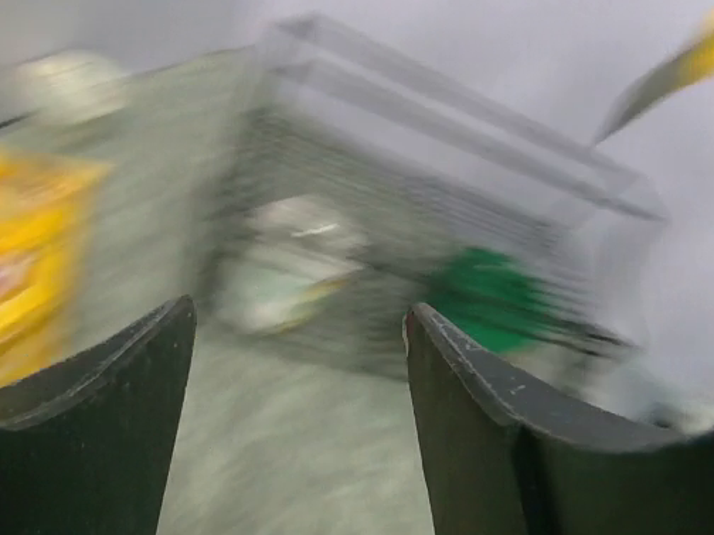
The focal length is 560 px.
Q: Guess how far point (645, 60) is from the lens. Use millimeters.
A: about 683mm
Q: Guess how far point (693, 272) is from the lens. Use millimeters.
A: about 813mm
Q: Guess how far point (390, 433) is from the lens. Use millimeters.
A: about 583mm
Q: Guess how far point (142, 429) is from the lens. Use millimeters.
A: about 104mm
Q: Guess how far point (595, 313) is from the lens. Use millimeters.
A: about 906mm
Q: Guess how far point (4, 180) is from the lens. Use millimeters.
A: about 489mm
